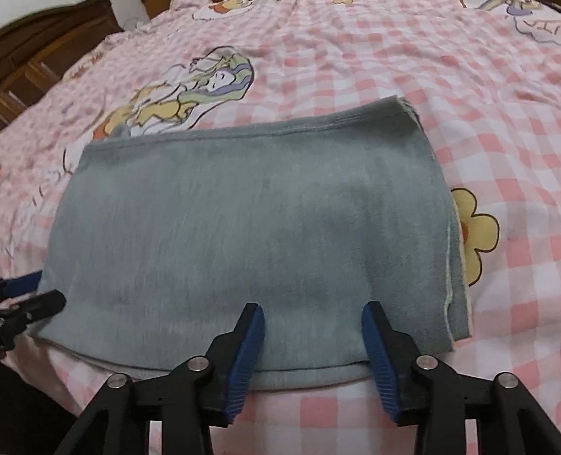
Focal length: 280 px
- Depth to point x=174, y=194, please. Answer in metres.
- 0.174 m
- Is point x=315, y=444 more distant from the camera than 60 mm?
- yep
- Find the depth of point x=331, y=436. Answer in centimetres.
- 9.7 cm
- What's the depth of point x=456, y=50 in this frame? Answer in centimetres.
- 23.8 cm
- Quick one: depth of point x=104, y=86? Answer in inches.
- 19.5 in
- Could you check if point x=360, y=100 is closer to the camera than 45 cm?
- yep
